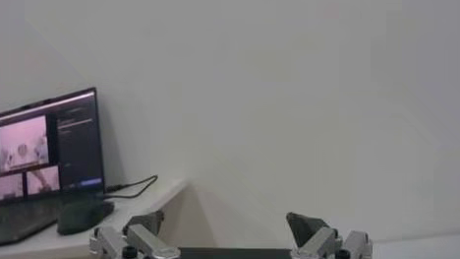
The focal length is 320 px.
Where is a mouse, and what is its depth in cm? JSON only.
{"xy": [83, 214], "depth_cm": 48.8}
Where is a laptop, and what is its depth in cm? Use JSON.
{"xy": [43, 167], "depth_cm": 76.9}
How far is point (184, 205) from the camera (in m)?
0.757
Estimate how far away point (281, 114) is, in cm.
68.7
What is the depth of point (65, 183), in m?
0.748
